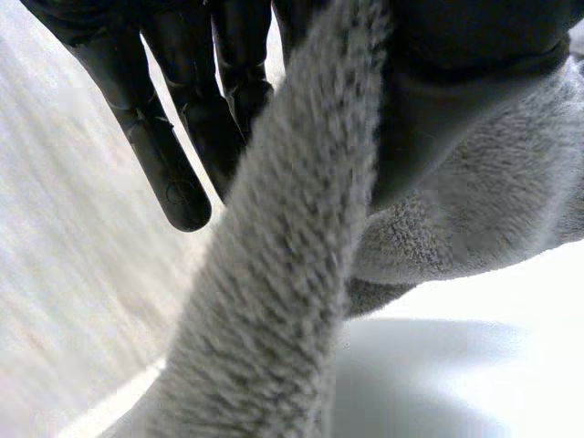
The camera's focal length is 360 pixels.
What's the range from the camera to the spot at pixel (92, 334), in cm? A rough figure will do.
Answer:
54 cm from the camera.
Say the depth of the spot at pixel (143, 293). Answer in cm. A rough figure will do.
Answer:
Around 60 cm.
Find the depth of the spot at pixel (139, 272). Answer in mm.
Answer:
601 mm or so.
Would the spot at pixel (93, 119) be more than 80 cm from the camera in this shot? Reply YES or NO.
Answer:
NO
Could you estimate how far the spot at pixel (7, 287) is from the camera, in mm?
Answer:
It's 484 mm away.
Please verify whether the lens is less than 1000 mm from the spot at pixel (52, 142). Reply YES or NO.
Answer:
YES
